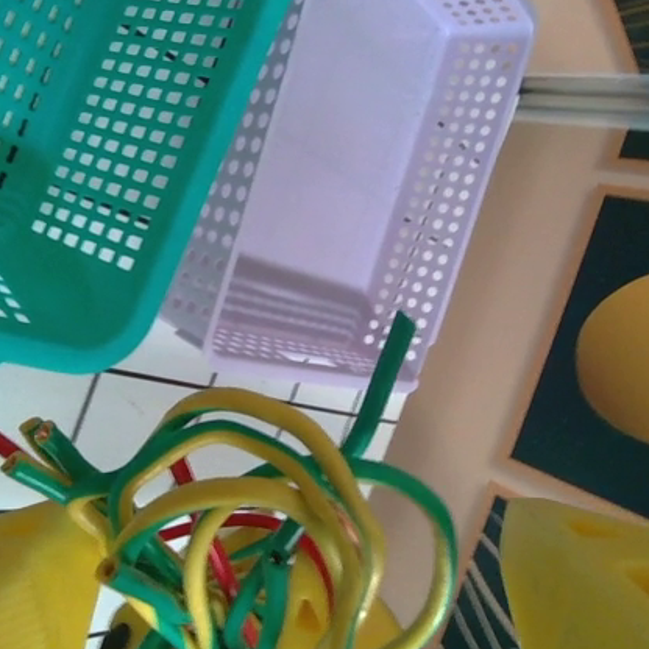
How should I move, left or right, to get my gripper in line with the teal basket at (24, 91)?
Relative to the end effector, the teal basket at (24, 91) falls on the left.
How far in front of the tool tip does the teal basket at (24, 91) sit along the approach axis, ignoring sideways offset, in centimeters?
To be level with the teal basket at (24, 91), the gripper must still advance 26.7 centimeters.
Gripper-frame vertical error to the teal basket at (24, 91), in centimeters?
In the gripper's own frame, the vertical correction needed to align with the teal basket at (24, 91) is 2.8 centimeters up.
